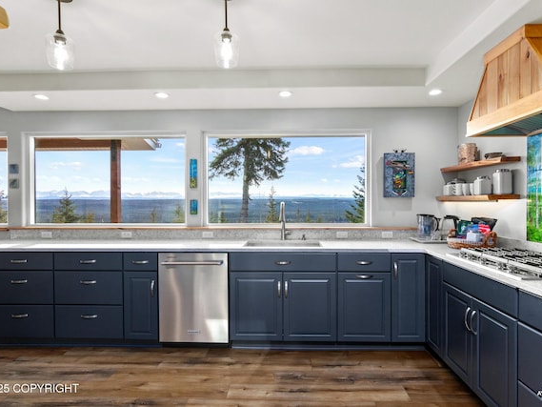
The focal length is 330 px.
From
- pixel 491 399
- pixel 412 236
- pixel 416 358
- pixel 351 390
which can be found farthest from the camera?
pixel 412 236

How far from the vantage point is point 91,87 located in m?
3.00

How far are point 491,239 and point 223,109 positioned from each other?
112 inches

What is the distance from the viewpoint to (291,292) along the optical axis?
9.38ft

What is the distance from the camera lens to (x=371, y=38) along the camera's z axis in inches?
93.0

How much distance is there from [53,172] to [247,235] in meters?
2.38

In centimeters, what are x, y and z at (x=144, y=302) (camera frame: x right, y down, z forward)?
(-112, 88, 293)

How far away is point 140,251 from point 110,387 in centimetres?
105

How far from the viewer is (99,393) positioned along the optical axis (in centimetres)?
228

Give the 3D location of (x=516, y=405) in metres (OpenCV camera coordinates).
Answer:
(1.27, 1.05, 1.66)

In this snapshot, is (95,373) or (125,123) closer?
(95,373)

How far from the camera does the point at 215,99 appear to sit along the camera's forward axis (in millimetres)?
3224

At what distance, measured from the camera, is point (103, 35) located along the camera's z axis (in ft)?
7.75

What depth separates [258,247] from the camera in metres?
2.90

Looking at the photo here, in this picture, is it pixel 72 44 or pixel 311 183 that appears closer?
pixel 72 44

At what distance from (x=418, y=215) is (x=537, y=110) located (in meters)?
1.76

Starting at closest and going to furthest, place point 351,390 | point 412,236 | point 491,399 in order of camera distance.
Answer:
point 491,399 < point 351,390 < point 412,236

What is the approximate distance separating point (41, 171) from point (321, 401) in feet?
12.5

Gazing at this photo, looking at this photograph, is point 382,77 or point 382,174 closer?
point 382,77

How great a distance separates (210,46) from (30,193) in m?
2.82

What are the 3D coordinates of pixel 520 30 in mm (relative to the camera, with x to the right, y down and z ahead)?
(1425, -989, 1828)

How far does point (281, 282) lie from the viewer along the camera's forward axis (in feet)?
9.41

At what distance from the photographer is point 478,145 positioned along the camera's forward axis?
3.08 metres
